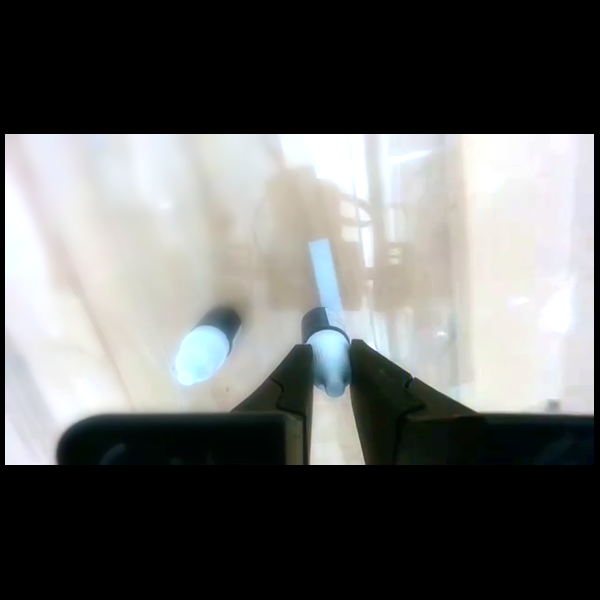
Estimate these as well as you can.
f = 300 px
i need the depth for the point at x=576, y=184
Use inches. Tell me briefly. 5.3 in or so.
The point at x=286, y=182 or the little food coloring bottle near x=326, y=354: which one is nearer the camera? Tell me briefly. The little food coloring bottle near x=326, y=354 is nearer the lens.
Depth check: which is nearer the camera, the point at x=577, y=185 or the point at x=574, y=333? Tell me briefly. The point at x=577, y=185 is the nearer one.
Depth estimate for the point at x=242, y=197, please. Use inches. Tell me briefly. The depth is 5.3 in.
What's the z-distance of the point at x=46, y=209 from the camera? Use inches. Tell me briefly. Its depth is about 5.4 in.
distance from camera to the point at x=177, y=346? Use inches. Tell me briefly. 6.2 in or so.
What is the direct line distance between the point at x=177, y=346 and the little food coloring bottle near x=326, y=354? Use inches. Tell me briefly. Around 3.8 in, point to point.
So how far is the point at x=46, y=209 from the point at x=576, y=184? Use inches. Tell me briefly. About 9.7 in, straight-line.
